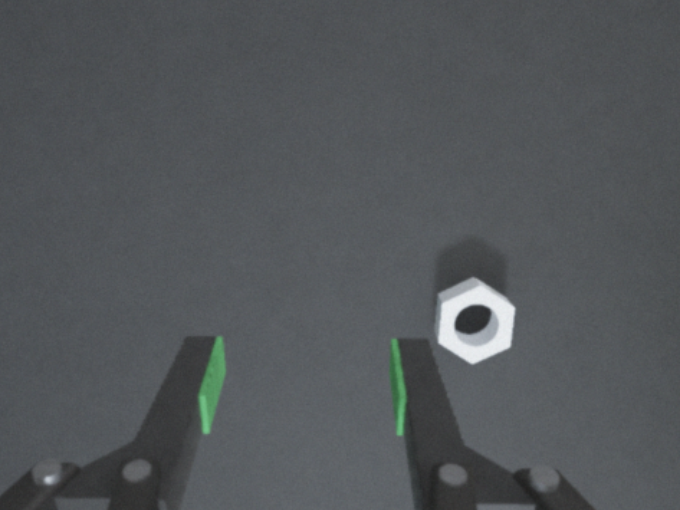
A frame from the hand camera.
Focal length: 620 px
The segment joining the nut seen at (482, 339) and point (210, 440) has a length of 0.117 m.
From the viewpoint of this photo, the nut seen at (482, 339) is 0.232 m away.
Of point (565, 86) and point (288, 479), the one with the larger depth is point (288, 479).
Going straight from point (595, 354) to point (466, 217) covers 0.074 m.
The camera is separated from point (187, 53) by 0.222 m.
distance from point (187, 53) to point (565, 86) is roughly 0.134 m
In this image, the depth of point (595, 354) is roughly 0.241 m.
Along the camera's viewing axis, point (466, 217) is 0.232 m out.
